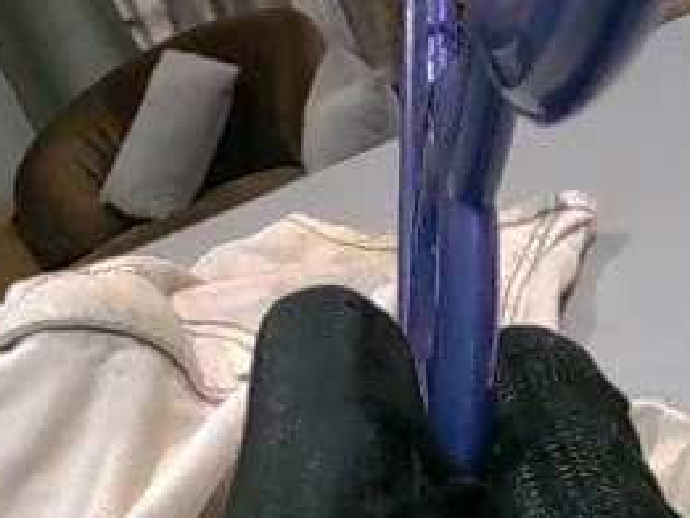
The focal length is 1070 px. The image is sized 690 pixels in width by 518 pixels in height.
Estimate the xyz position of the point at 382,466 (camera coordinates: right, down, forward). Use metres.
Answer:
(0.002, 0.014, 0.070)

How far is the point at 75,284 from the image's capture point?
1.045 ft

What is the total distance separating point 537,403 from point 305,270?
442mm

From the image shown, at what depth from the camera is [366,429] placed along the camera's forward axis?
0.073 meters

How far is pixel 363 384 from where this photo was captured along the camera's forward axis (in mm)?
78

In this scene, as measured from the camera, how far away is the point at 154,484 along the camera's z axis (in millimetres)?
278

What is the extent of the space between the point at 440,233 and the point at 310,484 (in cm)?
2.1

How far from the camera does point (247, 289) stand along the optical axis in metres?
0.541

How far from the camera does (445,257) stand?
0.077m

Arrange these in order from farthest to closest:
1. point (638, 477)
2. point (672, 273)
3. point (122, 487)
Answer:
point (672, 273) → point (122, 487) → point (638, 477)

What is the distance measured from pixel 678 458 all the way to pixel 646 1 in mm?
238

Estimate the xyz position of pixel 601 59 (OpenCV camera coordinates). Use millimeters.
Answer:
(14, -11, 57)

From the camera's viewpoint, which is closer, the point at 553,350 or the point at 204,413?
the point at 553,350

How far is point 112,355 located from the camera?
0.303 m

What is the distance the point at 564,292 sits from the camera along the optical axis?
42.0cm

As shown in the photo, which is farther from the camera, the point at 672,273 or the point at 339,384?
the point at 672,273

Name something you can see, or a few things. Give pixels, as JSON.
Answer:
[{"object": "blue bar", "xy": [434, 170]}]

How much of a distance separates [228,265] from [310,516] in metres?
0.506
